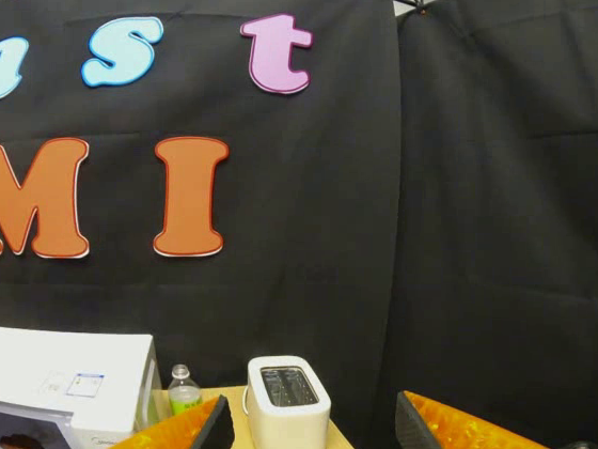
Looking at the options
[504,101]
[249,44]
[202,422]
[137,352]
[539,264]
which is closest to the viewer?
[202,422]

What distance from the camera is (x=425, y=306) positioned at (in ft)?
2.819

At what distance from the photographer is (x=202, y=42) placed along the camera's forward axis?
2.357ft

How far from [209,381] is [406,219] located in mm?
745

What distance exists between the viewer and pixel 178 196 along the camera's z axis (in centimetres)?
74.1

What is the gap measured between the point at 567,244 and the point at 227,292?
0.785m

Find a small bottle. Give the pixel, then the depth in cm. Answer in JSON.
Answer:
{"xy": [183, 388], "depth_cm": 50.4}

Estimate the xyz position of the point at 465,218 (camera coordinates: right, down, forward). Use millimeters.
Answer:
(413, -23, 778)

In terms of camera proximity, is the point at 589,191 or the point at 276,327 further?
the point at 276,327

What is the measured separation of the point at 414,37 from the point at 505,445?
3.823 ft

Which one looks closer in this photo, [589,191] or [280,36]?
[589,191]

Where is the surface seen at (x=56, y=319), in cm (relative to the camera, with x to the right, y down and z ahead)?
(-59.8, 24.7, 65.0)

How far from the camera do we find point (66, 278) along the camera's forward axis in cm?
65.8

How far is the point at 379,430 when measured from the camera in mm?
925

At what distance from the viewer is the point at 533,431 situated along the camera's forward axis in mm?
513

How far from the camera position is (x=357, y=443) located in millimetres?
949

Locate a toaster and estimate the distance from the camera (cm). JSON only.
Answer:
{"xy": [287, 409], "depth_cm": 47.5}

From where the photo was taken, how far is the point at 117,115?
669 millimetres

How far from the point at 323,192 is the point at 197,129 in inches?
13.95
